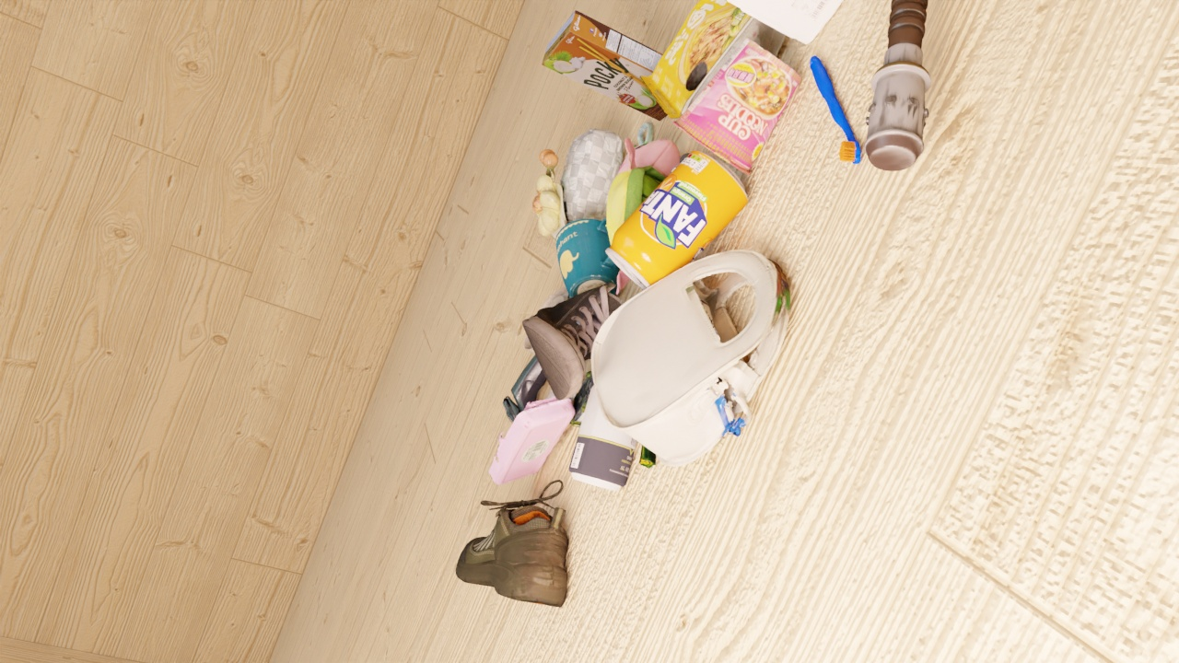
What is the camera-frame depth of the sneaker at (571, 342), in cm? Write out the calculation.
Opposite edges: (529, 344), (620, 303)
Actual span across the view ~ 11.3 cm
Span in pixels = sqrt((620 - 529)**2 + (344 - 303)**2) = 100 px
Focal length ~ 850 px
Distance from the camera = focal length * actual span / span in pixels = 850 * 11.3 / 100 = 96.0 cm
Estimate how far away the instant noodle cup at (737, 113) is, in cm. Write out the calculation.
Opposite edges: (777, 57), (710, 150)
Actual span across the view ~ 11.8 cm
Span in pixels = sqrt((777 - 710)**2 + (150 - 57)**2) = 115 px
Distance from the camera = focal length * actual span / span in pixels = 850 * 11.8 / 115 = 87.2 cm
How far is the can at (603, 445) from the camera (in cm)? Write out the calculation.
Opposite edges: (596, 387), (576, 480)
Actual span across the view ~ 10.3 cm
Span in pixels = sqrt((596 - 576)**2 + (480 - 387)**2) = 95 px
Distance from the camera = focal length * actual span / span in pixels = 850 * 10.3 / 95 = 92.2 cm
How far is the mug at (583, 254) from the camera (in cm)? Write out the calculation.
Opposite edges: (575, 220), (592, 287)
Actual span across the view ~ 9.3 cm
Span in pixels = sqrt((592 - 575)**2 + (287 - 220)**2) = 69 px
Distance from the camera = focal length * actual span / span in pixels = 850 * 9.3 / 69 = 114.6 cm
